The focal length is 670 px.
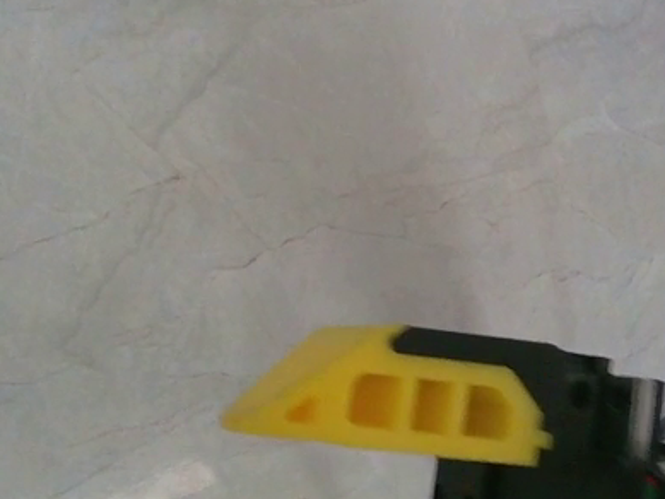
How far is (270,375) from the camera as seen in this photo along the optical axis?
0.467ft

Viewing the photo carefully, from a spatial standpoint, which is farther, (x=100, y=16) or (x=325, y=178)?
(x=325, y=178)

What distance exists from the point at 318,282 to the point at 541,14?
0.845 feet

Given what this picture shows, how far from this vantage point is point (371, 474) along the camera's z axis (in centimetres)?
38.8

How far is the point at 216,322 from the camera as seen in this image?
0.322 meters

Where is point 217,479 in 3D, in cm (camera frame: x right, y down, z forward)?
(-5.6, 11.3, 32.6)

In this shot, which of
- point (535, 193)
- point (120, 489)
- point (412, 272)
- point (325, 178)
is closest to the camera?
point (120, 489)

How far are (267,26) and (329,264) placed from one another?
121 millimetres

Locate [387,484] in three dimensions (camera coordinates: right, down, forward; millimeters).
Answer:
(33, 143, 396)

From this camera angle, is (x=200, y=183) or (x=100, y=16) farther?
(x=200, y=183)

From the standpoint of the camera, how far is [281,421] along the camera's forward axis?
0.420 feet

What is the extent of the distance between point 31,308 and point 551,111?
0.365m

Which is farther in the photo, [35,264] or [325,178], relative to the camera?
[325,178]

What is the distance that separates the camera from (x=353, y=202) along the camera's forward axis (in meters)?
0.370

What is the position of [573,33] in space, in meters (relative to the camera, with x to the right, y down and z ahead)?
(0.177, -0.158, 0.492)

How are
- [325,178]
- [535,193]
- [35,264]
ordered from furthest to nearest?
[535,193] → [325,178] → [35,264]

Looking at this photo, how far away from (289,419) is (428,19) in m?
0.325

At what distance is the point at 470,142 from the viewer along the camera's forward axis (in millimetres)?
428

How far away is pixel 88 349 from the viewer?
287 millimetres

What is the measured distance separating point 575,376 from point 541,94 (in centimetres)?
36.6

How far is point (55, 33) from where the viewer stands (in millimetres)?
276

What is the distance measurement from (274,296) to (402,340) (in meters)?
0.213

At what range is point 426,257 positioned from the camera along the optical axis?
1.338 feet
